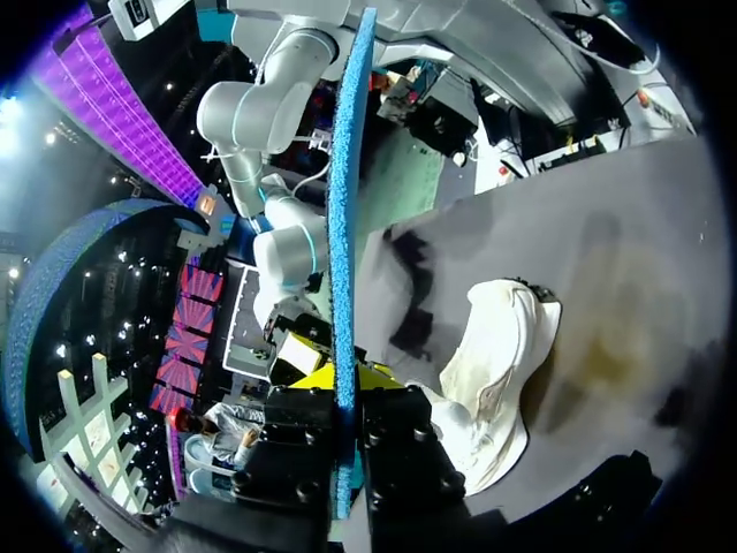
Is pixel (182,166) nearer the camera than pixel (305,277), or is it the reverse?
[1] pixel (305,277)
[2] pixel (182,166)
[1] pixel (305,277)

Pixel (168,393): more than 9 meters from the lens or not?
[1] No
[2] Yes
[1] No

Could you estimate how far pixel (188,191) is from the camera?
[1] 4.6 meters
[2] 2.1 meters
[1] 4.6 meters

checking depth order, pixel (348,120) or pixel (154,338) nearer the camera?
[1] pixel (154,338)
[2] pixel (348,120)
[2] pixel (348,120)

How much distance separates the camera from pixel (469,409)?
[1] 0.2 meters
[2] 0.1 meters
[1] 0.2 meters

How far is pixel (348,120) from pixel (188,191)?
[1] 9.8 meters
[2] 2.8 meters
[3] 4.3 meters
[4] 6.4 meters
[4] 6.4 meters

